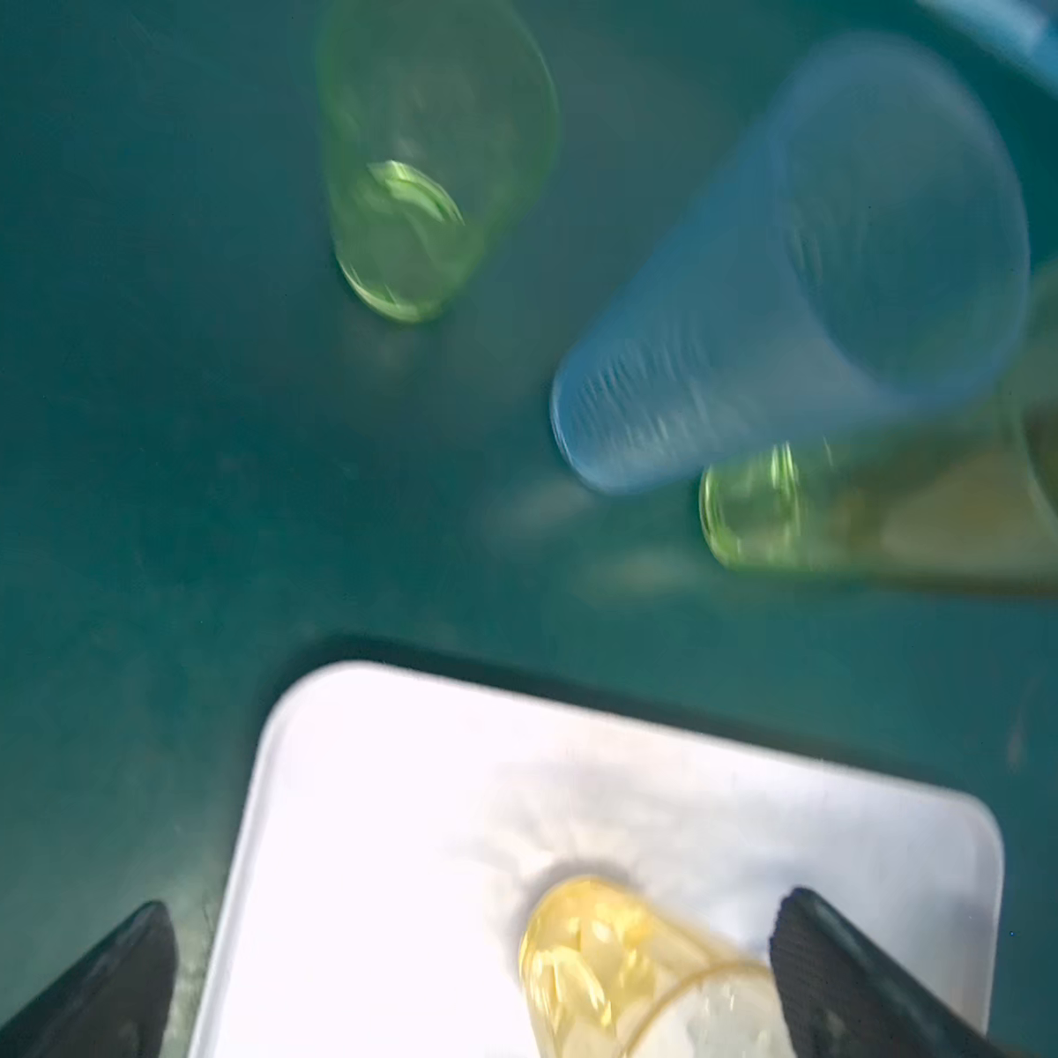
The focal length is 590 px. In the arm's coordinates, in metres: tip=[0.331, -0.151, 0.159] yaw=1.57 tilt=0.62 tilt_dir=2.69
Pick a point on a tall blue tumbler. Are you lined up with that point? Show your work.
Tall blue tumbler: pixel (775, 361)
Spot straight below the gripper: (356, 756)
Gap right in the picture: about 0.085 m
Gap up in the picture: about 0.105 m
Picture right, in the arm's axes = (cos(yaw), sin(yaw)) = (cos(1.57), sin(1.57)) = (0.001, 1.000)
Picture up, in the arm's axes = (-sin(yaw), cos(yaw)) = (-1.000, 0.001)
Move = gap right * picture right + gap up * picture up = 0.085 * (0.001, 1.000) + 0.105 * (-1.000, 0.001) = (-0.105, 0.085) m
Target = tip + move = (0.331, -0.151) + (-0.105, 0.085) = (0.226, -0.066) m
Distance to move = sqrt((-0.105)^2 + 0.085^2) = 0.135 m
Lined up (within 0.02 m)? 0.135 >= 0.02, so no
